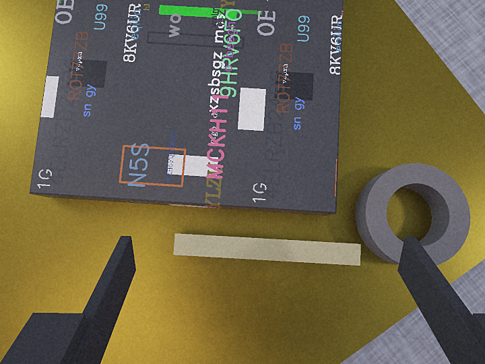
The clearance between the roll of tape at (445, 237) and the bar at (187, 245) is 0.005 meters.
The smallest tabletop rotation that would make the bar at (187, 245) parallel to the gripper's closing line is 3°.
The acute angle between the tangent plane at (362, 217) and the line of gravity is 1°.
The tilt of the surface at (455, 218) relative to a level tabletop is 0°.
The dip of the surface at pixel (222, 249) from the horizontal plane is 0°.
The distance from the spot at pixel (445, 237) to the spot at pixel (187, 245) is 0.132 meters.
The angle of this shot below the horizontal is 82°.
